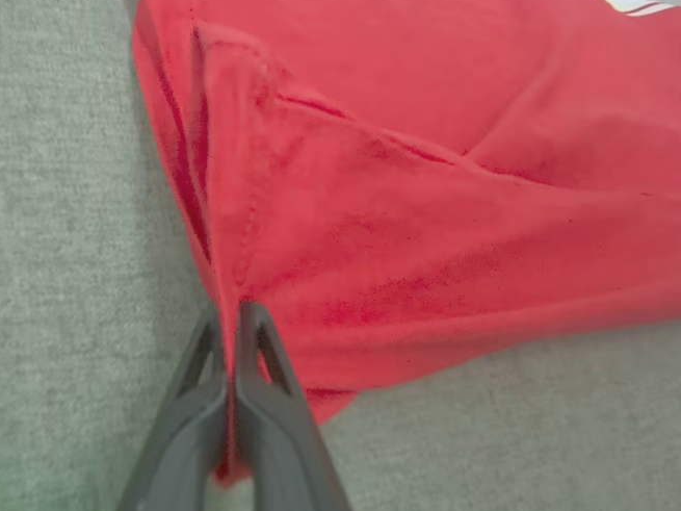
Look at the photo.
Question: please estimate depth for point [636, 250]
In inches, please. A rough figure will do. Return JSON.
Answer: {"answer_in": 8}

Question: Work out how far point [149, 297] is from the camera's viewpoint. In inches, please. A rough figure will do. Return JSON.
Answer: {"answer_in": 4}

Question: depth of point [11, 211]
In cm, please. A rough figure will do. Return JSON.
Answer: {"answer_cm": 10}

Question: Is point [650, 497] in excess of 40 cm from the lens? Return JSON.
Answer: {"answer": false}

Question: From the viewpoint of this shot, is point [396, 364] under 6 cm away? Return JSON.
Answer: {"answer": false}

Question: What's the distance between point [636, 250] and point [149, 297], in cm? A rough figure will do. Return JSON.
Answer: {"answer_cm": 18}

